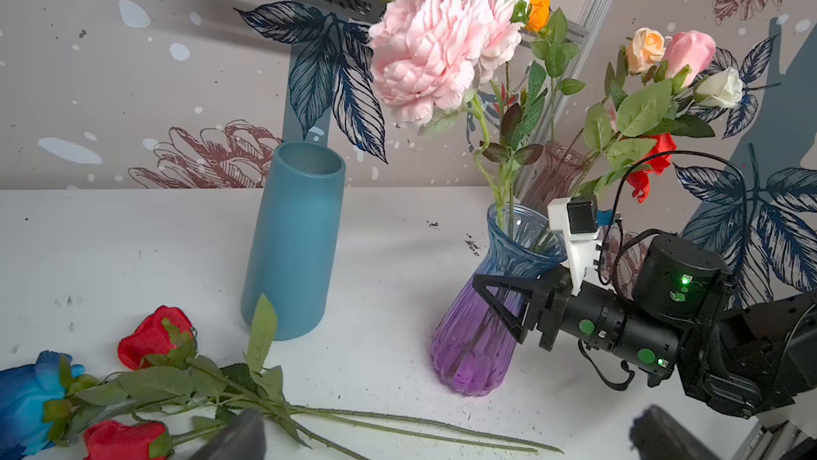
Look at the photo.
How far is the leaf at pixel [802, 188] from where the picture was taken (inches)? roughly 24.3 in
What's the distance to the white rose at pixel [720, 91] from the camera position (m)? roughly 0.533 m
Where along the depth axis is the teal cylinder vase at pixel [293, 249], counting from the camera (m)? roughly 0.396 m
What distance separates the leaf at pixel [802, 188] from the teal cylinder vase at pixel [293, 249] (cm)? roughly 78.2 cm
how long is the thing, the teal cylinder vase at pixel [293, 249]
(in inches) roughly 8.7 in
